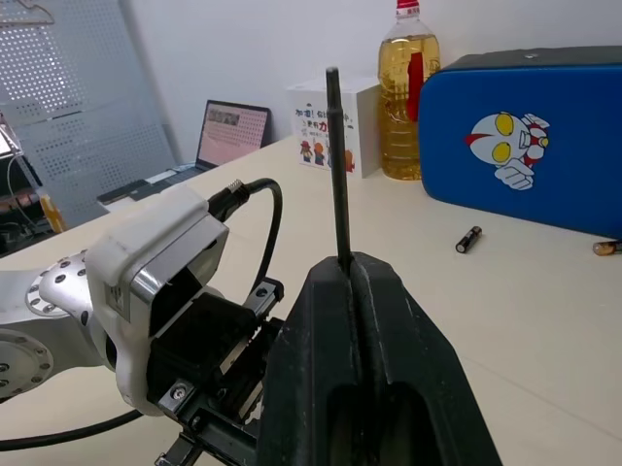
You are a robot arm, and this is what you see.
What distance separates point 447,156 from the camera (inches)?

20.1in

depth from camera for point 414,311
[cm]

7.0cm

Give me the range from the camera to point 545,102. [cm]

41.5cm

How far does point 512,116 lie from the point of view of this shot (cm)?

44.2cm

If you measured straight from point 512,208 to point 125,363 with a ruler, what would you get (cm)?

47.8cm

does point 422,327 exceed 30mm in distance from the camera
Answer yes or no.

yes

